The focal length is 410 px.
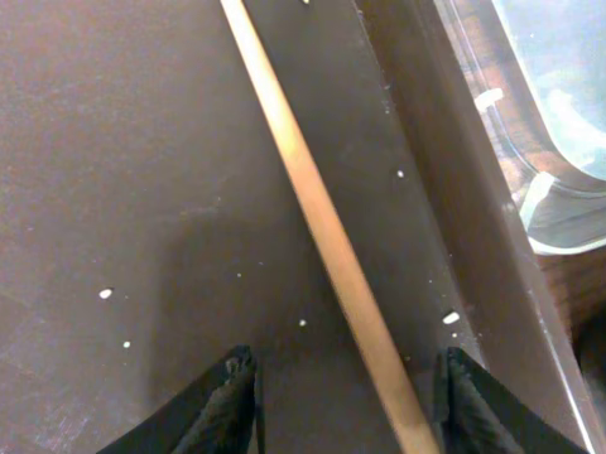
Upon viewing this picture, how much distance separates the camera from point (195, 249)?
0.103m

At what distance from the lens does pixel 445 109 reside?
0.326ft

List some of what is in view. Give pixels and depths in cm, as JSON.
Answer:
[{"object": "wooden chopstick", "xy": [327, 240], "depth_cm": 10.0}]

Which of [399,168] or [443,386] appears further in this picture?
[399,168]

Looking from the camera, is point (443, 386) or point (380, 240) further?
point (380, 240)

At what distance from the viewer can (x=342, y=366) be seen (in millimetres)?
99

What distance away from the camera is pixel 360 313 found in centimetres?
9.6

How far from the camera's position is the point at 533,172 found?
4.01 inches

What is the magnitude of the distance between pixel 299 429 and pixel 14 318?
0.235ft

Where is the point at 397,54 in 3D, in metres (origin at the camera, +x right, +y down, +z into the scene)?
(0.025, -0.046, 0.107)

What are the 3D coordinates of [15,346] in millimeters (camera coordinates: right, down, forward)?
(-66, 28, 101)

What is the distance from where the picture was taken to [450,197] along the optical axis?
0.101m

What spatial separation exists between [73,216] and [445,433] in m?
0.098

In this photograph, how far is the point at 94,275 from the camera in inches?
4.04

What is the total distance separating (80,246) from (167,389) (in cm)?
4.0

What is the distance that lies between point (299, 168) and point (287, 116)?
14mm

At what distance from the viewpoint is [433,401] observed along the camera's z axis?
8.8cm
